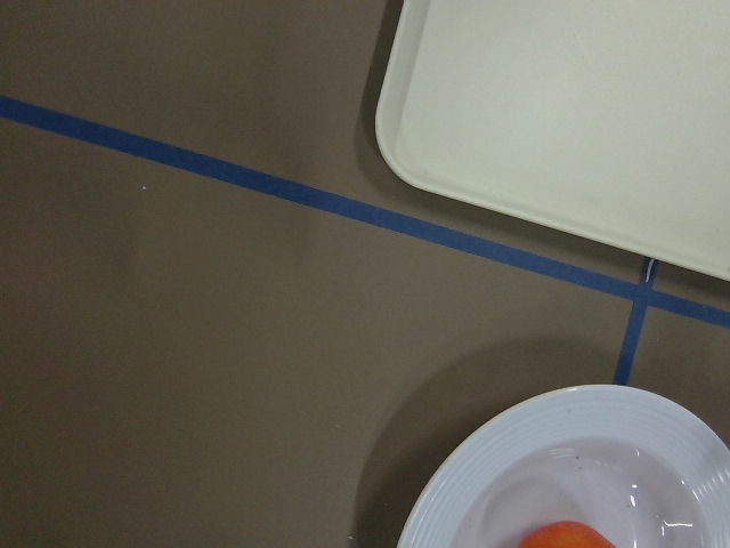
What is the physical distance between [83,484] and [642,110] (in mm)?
369

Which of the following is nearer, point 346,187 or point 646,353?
point 346,187

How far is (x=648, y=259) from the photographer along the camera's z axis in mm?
318

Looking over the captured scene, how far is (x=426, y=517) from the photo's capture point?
264mm

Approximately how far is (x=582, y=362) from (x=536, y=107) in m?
0.15

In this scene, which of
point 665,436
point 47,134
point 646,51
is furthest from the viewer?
point 646,51

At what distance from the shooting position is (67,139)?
259 mm

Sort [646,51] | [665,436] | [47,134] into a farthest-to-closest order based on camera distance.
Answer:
[646,51]
[665,436]
[47,134]

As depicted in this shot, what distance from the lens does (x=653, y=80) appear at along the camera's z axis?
31.4 cm

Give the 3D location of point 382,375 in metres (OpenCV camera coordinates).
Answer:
(0.009, 0.054, 0.290)

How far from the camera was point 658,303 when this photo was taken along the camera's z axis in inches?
12.63

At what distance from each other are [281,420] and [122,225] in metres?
0.13

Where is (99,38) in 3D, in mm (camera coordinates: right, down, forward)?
(-131, -118, 260)

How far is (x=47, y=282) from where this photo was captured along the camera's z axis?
0.26 metres

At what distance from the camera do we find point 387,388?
11.46 inches

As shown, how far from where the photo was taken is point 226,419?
0.905 ft

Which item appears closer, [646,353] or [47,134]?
[47,134]

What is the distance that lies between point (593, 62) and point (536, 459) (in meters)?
0.23

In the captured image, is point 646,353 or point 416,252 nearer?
point 416,252

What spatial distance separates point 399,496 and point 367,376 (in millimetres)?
70

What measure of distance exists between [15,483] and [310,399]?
0.489ft

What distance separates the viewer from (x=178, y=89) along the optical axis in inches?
10.53

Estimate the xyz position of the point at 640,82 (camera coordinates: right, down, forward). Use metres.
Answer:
(0.162, -0.115, 0.312)
